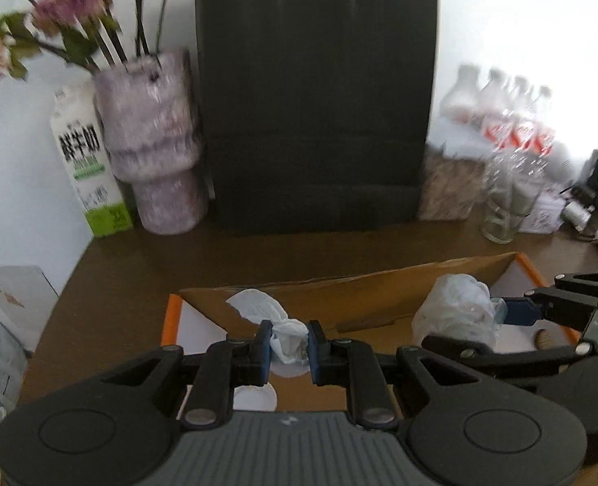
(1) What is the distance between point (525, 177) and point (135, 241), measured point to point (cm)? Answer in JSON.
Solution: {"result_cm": 63.6}
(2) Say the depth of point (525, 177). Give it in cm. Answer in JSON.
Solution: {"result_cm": 40.5}
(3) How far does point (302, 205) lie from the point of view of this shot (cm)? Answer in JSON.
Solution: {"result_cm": 38.2}
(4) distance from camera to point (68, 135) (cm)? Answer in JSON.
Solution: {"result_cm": 30.3}
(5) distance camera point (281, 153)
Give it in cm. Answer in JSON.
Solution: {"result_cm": 34.3}
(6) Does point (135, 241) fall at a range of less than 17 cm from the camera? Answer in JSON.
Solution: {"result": false}
